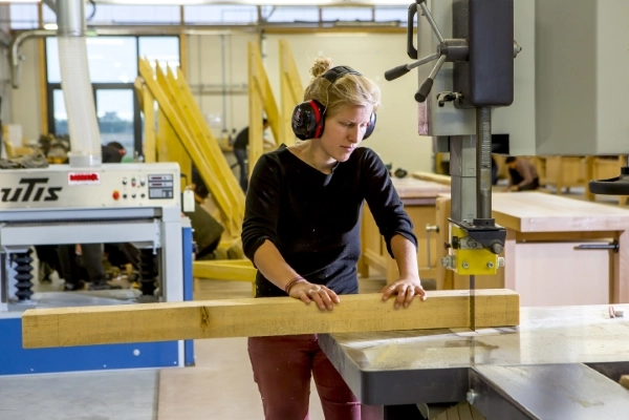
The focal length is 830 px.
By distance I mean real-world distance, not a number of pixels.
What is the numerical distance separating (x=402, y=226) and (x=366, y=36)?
12657 millimetres

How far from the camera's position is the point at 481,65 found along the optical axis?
1492 millimetres

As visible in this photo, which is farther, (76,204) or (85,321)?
(76,204)

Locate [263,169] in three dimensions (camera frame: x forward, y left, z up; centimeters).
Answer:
(194, 12, 9)

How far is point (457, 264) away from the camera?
1.58m

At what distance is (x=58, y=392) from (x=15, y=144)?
8.23 meters

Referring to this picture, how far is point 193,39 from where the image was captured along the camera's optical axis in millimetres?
13906

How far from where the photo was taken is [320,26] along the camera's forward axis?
1412 centimetres

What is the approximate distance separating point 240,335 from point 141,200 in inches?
93.1

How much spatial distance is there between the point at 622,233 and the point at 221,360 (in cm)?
210

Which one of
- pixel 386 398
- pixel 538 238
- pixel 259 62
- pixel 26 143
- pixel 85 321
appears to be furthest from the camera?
pixel 26 143

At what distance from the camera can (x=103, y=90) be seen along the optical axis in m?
13.9

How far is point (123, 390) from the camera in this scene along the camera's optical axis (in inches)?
151

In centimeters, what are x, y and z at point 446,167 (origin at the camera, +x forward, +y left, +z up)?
(1378, -218, 70)

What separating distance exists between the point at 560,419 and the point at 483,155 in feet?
1.82

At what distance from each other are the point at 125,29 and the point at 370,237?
28.4 ft

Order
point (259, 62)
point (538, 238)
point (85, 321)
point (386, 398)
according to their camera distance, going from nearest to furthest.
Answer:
point (386, 398) → point (85, 321) → point (538, 238) → point (259, 62)

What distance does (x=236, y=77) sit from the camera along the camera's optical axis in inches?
554

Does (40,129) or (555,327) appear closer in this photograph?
(555,327)

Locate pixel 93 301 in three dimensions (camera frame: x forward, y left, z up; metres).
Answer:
(4.20, 1.11, -0.46)

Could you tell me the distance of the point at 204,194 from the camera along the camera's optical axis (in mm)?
8797

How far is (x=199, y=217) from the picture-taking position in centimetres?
606

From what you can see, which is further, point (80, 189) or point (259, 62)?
point (259, 62)
